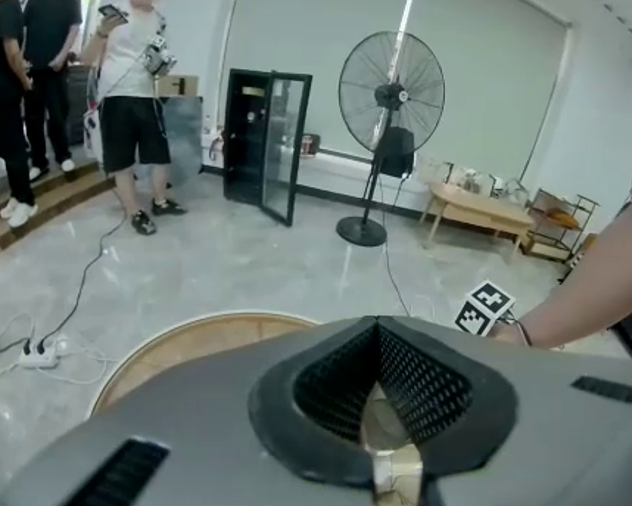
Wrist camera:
Which one is closer to the lens, pixel (461,288) or pixel (352,192), in this image?
=> Pixel (461,288).
Which one is closer to the lens, pixel (539,340) or pixel (504,204), in this image?
=> Pixel (539,340).
Which one is closer to the lens, pixel (367,19) or pixel (232,312), in this image?
=> Pixel (232,312).
